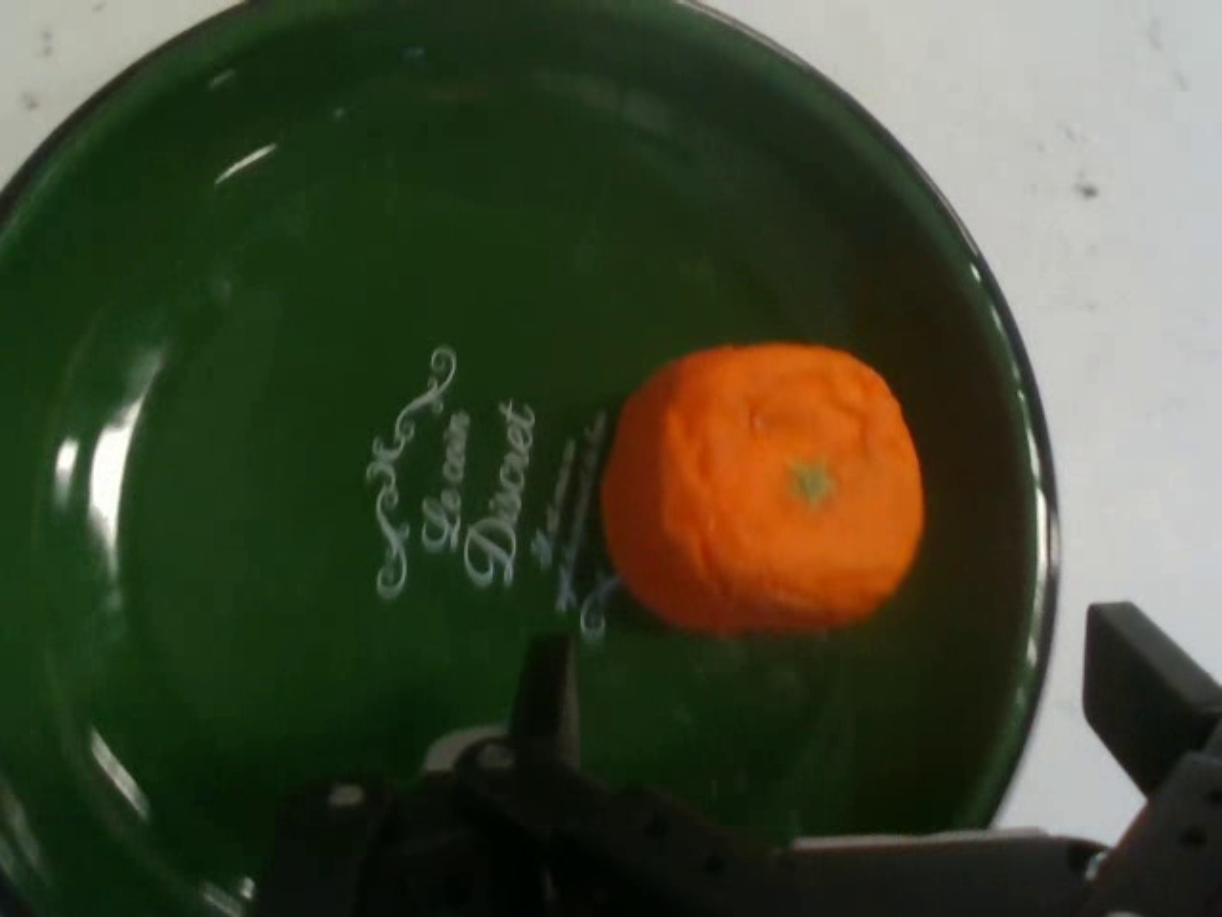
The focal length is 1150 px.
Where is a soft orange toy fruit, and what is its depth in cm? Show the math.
Pixel: (764, 488)
Opposite edges: (601, 492), (922, 484)
Size in the image = √((922 − 601)² + (492 − 484)²) = 321 px
True size ≈ 6.4 cm
Distance from the camera = focal length × true size ÷ size in the image = 1150 × 6.4 ÷ 321 = 22.9 cm
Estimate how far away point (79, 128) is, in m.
0.219
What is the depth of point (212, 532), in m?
0.240
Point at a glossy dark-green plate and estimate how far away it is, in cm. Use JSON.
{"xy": [249, 499], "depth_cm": 24.2}
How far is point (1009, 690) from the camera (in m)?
0.235
